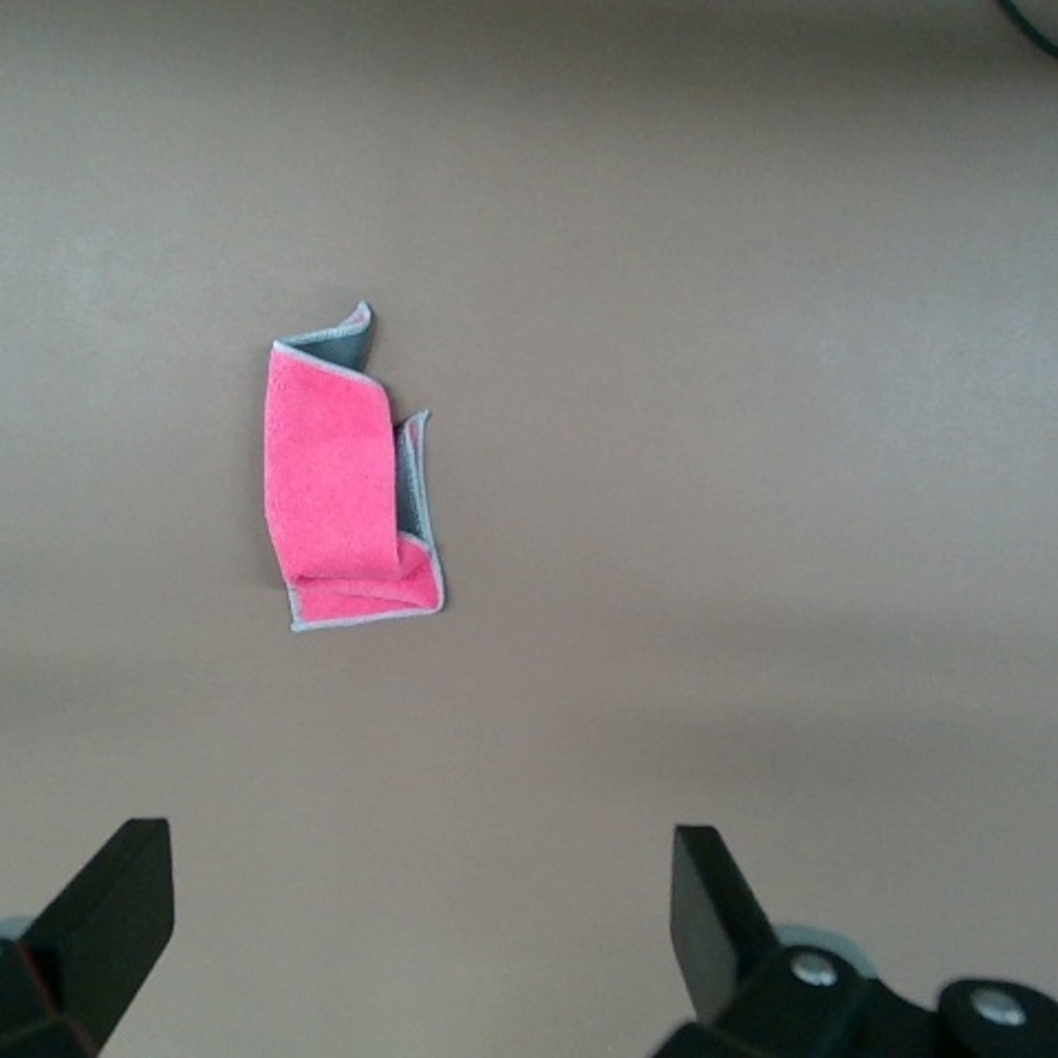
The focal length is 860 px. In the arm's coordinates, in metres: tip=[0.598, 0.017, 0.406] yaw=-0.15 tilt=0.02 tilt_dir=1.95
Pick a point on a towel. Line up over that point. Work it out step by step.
Towel: pixel (349, 503)
Where the gripper would land: (469, 559)
Error right in the image ≈ -0.075 m
Error up in the image ≈ 0.040 m
Image right, in the arm's axes = (cos(yaw), sin(yaw)) = (cos(-0.15), sin(-0.15)) = (0.989, -0.149)
Image up, in the arm's axes = (-sin(yaw), cos(yaw)) = (0.149, 0.989)
Move = error right × image right + error up × image up = -0.075 × (0.989, -0.149) + 0.040 × (0.149, 0.989) = (-0.068, 0.051) m
New position = tip + move = (0.598, 0.017) + (-0.068, 0.051) = (0.530, 0.068) m
Length of the move = √((-0.068)² + 0.051²) = 0.085 m
Already lined up (within 0.02 m)? 0.085 ≥ 0.02, so no
